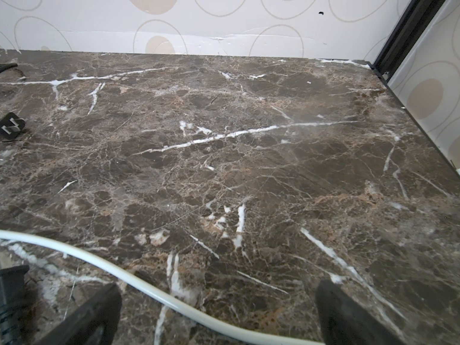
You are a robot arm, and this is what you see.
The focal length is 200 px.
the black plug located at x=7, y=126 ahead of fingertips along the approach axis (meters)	0.164
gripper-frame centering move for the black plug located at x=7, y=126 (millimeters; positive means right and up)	(-240, 36)
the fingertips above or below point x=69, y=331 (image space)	above
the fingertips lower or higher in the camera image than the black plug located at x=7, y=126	lower
